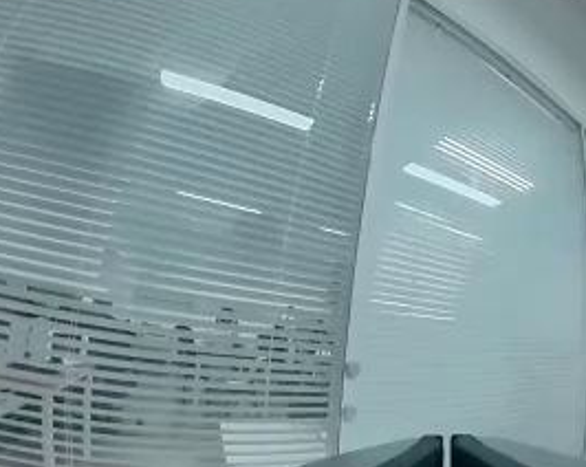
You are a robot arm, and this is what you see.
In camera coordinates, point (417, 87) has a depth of 0.93 meters.
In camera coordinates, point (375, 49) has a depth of 0.91 meters.
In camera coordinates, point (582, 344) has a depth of 0.91 meters.
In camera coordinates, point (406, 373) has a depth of 0.73 meters.
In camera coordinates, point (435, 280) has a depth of 0.80 meters.
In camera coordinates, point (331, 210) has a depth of 0.78 meters.
